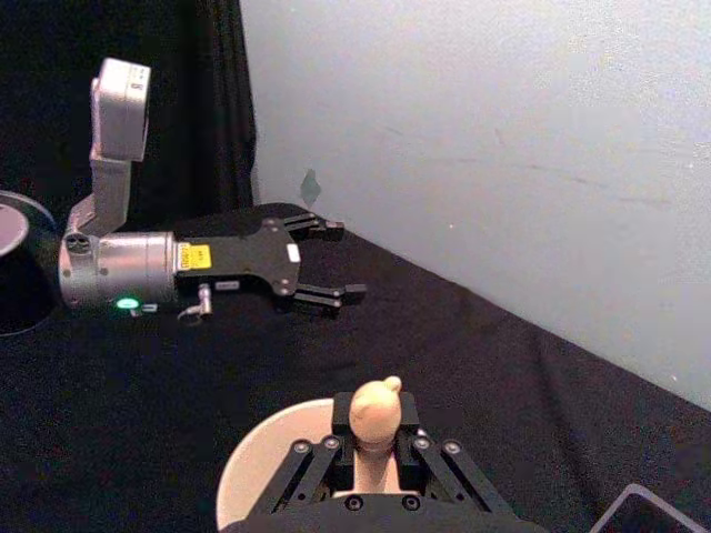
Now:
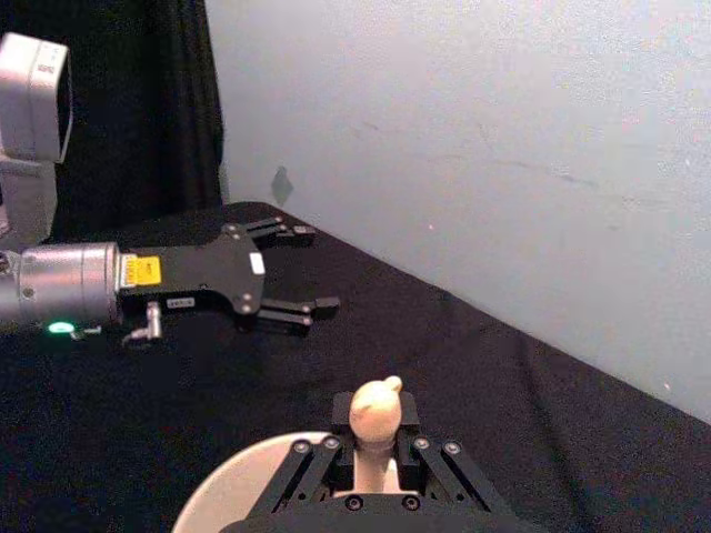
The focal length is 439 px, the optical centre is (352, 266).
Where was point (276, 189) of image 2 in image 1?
[304, 191]
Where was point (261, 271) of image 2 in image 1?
[297, 260]
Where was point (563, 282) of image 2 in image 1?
[576, 278]
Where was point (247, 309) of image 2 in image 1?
[285, 291]
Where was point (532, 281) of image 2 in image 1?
[546, 277]
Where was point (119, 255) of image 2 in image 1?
[175, 243]
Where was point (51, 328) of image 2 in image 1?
[119, 303]
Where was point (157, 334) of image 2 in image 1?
[208, 311]
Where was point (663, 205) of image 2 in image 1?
[669, 206]
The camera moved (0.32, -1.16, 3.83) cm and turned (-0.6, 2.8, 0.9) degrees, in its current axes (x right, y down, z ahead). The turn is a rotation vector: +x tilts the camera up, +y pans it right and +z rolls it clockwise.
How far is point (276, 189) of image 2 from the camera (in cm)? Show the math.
Match in image 1: (304, 191)
Lens distortion: small
Corrected for the turn = (304, 191) rotated by (0.6, -2.8, -0.9) degrees = (281, 187)
Parallax in x = 281 − 276 = 5 px, too small to triangulate
Depth by eye ≈ 79.9 cm
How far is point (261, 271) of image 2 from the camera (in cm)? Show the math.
Match in image 1: (297, 260)
Lens distortion: small
Corrected for the turn = (297, 260) rotated by (0.6, -2.8, -0.9) degrees = (275, 256)
Parallax in y = 256 − 271 = -15 px
Pixels from centre = 256 − 266 = -10 px
Depth = (focal length × move down − pixels from centre × move ahead) / parallax = (439 × (-1.16) − (-10) × 3.83) / (-15) = (-509.24 − (-38.3)) / (-15) = -470.94 / (-15) = 31.4 cm
